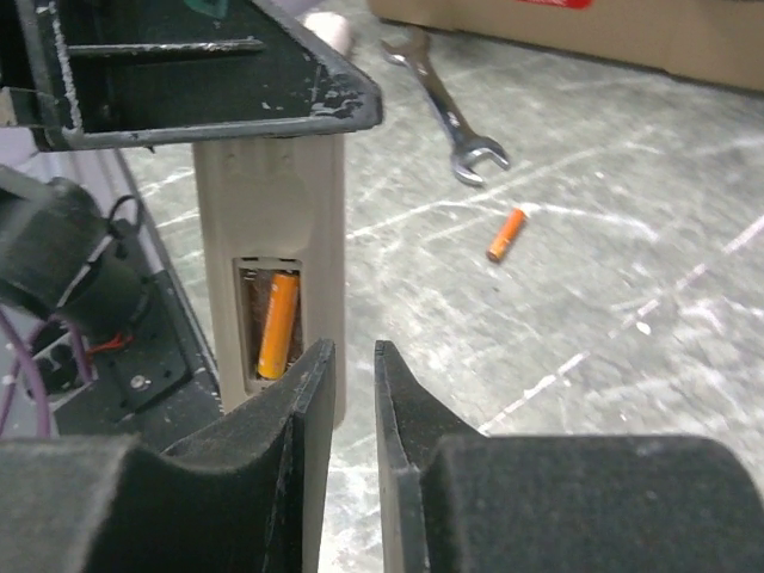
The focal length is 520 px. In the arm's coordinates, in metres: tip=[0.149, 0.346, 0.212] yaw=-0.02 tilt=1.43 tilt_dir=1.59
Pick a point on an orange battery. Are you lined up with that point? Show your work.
Orange battery: pixel (516, 221)
Where the gripper would land if lowered straight down: (454, 484)
Offset right in the image: about 0.062 m
Offset up in the image: about 0.179 m
Image right, in the arm's axes = (cos(yaw), sin(yaw)) = (cos(-0.02), sin(-0.02)) = (1.000, -0.020)
Image up, in the arm's axes = (-sin(yaw), cos(yaw)) = (0.020, 1.000)
Move = offset right * image right + offset up * image up = 0.062 * (1.000, -0.020) + 0.179 * (0.020, 1.000) = (0.066, 0.178) m
Target = tip + move = (0.149, 0.346) + (0.066, 0.178) = (0.215, 0.524) m
Distance to move = sqrt(0.066^2 + 0.178^2) = 0.190 m
Lined up (within 0.02 m)? 0.190 >= 0.02, so no
